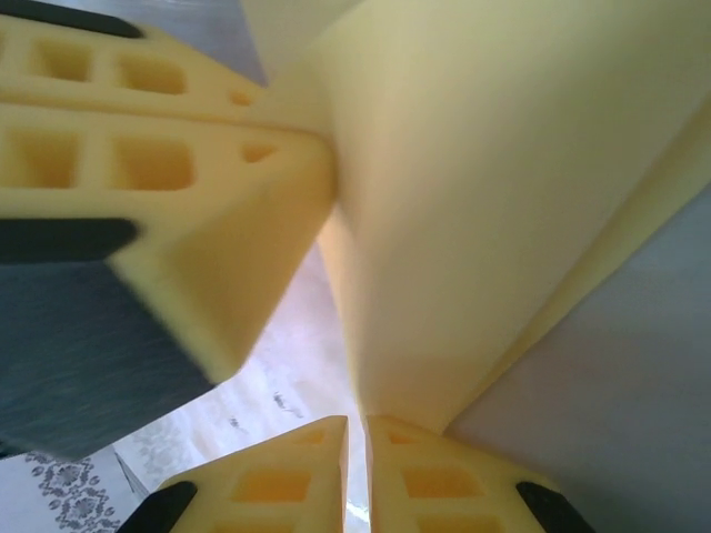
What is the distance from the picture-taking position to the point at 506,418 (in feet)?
0.224

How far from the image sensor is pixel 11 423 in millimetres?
53

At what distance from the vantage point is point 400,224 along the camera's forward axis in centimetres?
7.1

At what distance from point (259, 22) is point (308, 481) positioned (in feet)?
0.260

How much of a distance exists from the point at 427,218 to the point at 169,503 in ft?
0.177

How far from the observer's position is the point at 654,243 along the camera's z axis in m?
0.046

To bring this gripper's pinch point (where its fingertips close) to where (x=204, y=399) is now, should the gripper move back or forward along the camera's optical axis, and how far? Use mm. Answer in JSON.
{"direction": "forward", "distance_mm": 89}

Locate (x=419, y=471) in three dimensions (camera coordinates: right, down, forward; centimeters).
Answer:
(1.0, 3.2, 7.0)

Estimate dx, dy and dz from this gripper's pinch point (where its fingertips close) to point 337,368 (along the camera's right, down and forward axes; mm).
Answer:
(-5, -13, 7)

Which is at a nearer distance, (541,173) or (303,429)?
(541,173)

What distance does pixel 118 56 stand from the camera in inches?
2.33

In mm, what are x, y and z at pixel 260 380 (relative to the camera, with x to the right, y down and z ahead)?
(-29, 33, 134)

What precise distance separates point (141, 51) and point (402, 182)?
0.042 meters

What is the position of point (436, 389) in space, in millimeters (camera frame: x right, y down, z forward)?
(14, 20, 75)

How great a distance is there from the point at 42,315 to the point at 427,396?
5.9 centimetres

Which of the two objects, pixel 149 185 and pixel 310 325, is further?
pixel 310 325

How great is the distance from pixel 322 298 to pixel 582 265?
56mm

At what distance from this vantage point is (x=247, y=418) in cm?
15.2

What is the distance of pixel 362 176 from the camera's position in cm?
7.3

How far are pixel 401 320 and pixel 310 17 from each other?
0.171 ft

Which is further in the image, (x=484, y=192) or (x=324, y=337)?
(x=324, y=337)

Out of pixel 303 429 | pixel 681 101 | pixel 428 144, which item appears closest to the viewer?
pixel 681 101

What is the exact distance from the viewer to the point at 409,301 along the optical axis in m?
0.073

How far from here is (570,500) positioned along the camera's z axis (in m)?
0.065

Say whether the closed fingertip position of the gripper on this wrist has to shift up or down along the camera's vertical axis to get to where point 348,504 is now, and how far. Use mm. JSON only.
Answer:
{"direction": "down", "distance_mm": 28}

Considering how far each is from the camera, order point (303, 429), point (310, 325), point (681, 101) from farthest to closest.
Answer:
point (310, 325)
point (303, 429)
point (681, 101)

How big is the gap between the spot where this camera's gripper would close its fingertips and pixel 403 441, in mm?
18
